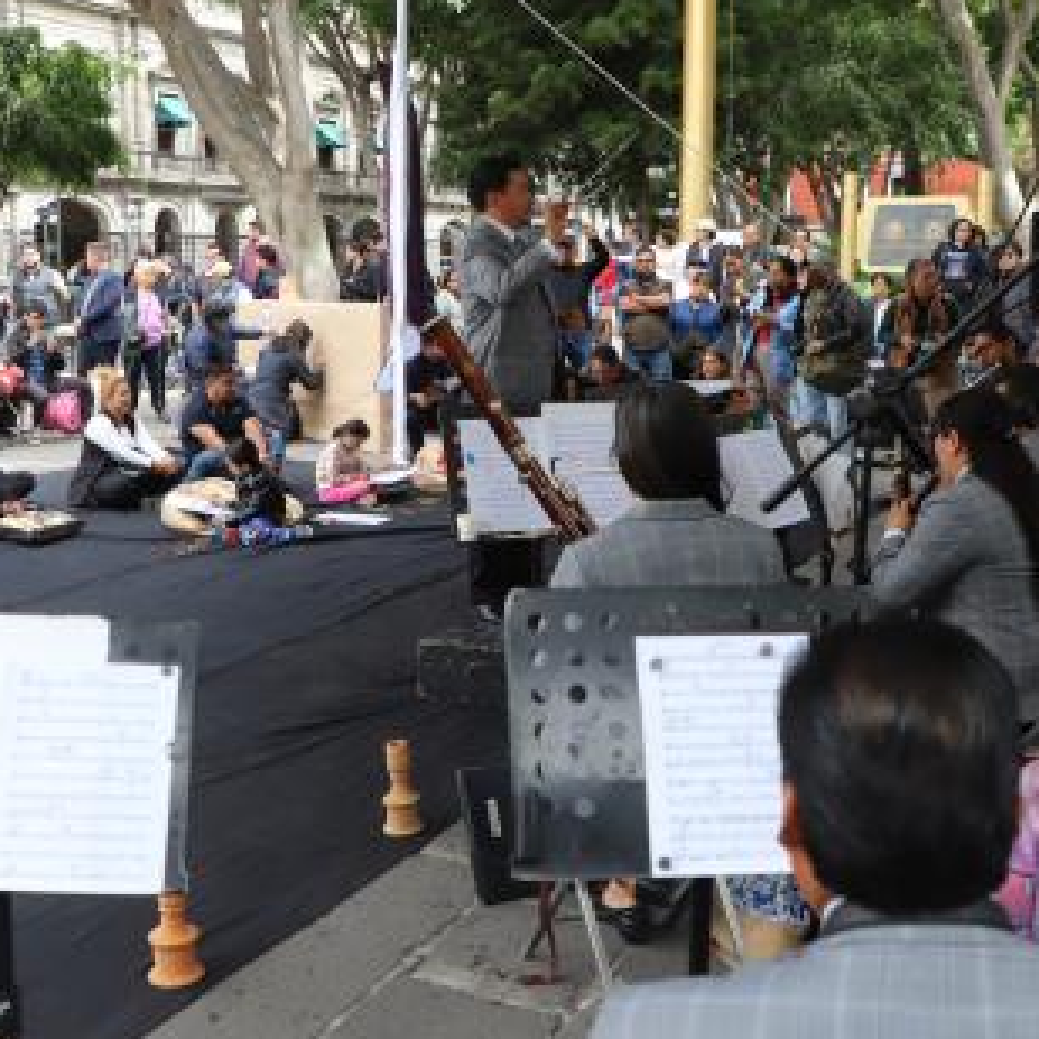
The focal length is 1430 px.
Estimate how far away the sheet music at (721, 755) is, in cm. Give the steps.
Endpoints: (721, 633), (721, 878)
Actual size: about 34.6 cm
Size in the image = 878 - 633 = 245 px
Depth = focal length * actual size / size in the image = 1430 * 34.6 / 245 = 202.0 cm
